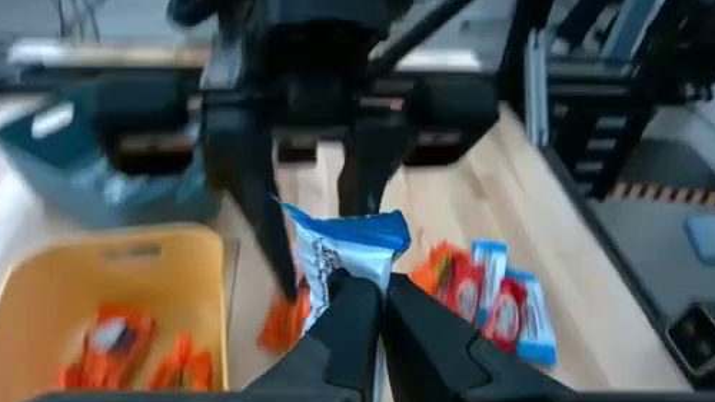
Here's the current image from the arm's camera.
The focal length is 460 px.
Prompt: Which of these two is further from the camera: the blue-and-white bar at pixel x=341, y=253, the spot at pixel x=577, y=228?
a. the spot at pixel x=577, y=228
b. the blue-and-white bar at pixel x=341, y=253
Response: a

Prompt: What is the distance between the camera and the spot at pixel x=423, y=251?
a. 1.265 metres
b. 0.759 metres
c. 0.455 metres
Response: c

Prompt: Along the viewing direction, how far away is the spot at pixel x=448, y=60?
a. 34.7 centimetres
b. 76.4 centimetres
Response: b

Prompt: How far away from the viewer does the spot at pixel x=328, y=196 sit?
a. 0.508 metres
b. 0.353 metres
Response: a

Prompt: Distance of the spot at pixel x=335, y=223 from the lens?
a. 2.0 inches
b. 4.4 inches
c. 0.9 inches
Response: b

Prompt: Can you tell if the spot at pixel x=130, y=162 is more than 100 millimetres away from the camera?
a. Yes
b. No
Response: a

